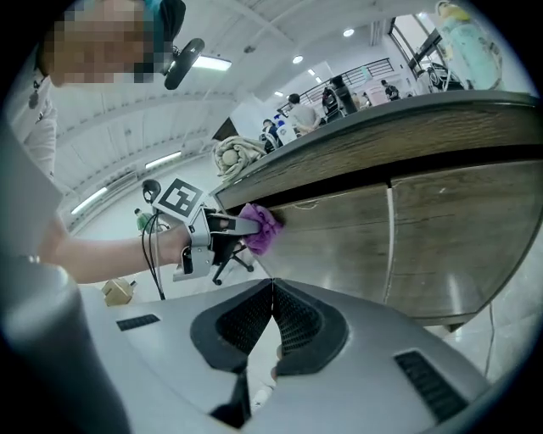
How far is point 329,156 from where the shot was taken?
0.493ft

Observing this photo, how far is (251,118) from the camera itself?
277.1 centimetres

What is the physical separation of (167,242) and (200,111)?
3873mm

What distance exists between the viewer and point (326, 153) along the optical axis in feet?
0.49

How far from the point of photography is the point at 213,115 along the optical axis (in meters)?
2.92

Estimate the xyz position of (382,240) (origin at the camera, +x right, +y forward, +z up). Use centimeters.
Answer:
(18.0, 17.2, -3.9)

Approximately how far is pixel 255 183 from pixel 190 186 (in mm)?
117

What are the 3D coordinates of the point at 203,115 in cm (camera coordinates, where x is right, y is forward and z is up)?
(-185.9, 268.0, 270.3)

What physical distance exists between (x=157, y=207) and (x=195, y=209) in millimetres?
56

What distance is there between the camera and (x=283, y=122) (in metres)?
0.47

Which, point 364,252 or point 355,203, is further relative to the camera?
point 364,252

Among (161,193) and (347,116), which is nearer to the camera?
(347,116)

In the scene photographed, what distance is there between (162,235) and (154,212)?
3.8cm

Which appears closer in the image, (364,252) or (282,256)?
(364,252)

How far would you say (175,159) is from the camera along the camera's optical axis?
146.44 inches

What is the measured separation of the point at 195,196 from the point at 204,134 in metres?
4.74

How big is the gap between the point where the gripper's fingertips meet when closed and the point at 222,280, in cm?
134.3

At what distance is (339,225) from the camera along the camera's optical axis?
0.20 metres

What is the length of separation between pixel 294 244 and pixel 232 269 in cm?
121.1

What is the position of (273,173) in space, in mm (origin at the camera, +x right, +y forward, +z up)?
(2, 209, 72)

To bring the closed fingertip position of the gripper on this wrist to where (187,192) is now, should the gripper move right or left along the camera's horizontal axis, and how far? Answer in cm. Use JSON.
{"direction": "left", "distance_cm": 12.2}

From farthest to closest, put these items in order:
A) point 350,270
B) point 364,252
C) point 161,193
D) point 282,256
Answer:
point 282,256
point 350,270
point 364,252
point 161,193

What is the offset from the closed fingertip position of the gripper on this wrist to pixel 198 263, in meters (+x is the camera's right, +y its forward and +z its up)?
(-0.108, 0.070, -0.019)

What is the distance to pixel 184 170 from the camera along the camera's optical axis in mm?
4062

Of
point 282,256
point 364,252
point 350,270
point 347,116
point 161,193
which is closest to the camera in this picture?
point 347,116

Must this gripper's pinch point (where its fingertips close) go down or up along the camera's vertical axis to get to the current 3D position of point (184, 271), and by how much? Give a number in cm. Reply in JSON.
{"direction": "down", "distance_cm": 3.3}

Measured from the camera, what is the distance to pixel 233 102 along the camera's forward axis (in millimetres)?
2653
